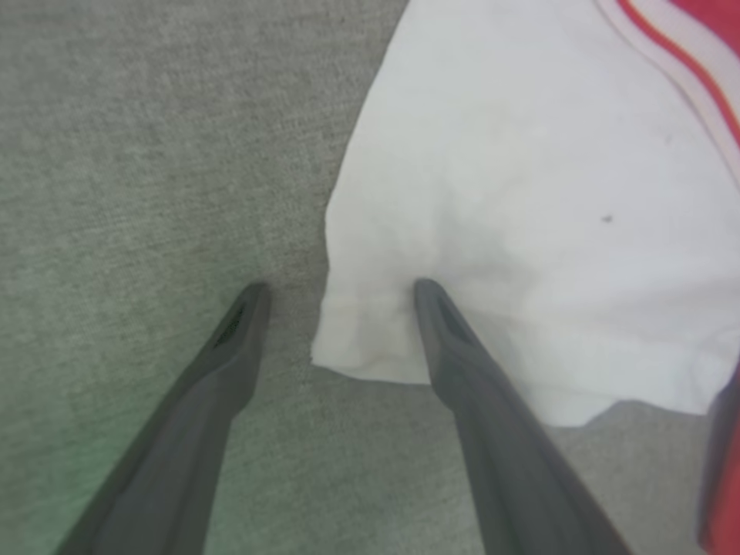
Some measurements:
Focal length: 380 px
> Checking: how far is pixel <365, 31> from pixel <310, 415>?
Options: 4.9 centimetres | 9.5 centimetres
9.5 centimetres
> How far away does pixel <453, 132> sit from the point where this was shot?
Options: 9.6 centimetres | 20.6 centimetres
9.6 centimetres
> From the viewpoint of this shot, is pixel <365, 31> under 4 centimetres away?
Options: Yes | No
No
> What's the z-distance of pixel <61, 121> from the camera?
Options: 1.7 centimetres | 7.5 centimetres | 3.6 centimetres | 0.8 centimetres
7.5 centimetres
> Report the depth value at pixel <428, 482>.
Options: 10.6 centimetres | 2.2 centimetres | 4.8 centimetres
10.6 centimetres
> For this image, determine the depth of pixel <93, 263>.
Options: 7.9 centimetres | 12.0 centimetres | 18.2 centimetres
7.9 centimetres
